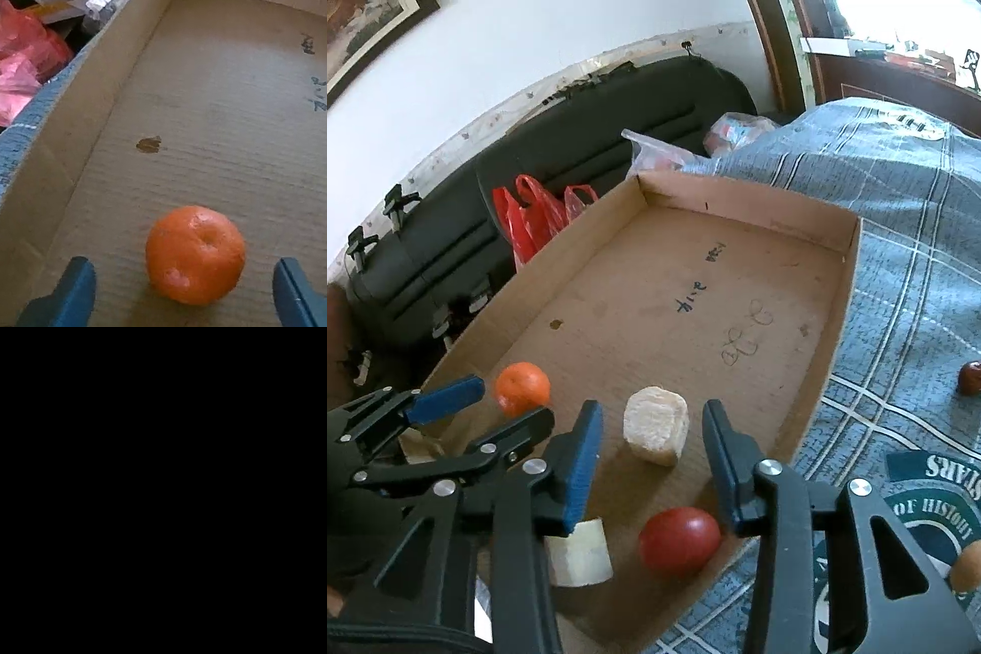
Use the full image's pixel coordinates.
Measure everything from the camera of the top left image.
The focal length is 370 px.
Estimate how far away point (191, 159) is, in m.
0.169
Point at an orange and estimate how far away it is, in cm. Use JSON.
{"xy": [194, 263], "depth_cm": 11.2}
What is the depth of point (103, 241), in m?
0.146
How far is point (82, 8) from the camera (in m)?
0.705
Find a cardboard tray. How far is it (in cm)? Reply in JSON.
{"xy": [105, 99], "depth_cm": 17.4}
